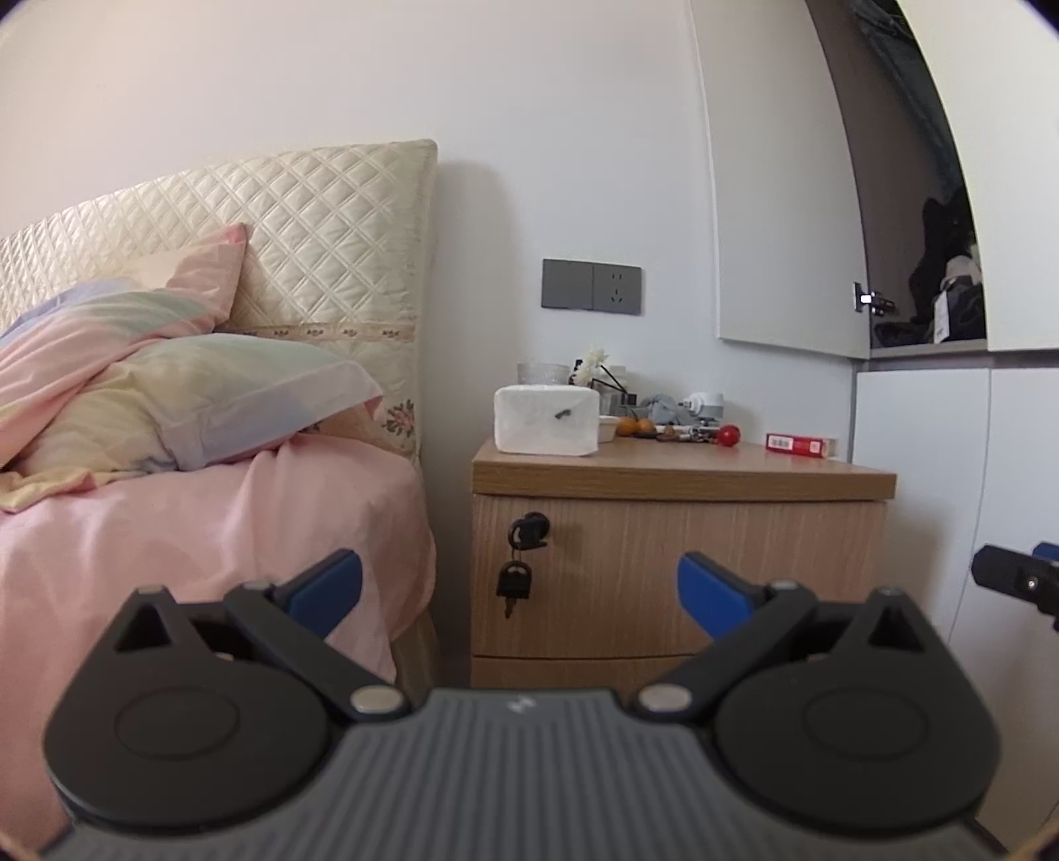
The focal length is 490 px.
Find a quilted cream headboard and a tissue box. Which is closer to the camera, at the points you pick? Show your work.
Quilted cream headboard: at (336, 219), depth ≈ 65.9 cm
Tissue box: at (535, 420), depth ≈ 42.1 cm
Comparison: 42.1 < 65.9
Closer to the camera: tissue box
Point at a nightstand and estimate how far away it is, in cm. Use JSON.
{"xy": [601, 620], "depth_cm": 39.3}
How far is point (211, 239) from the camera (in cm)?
62.0
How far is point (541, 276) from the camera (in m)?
0.812
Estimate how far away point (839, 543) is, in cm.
39.1
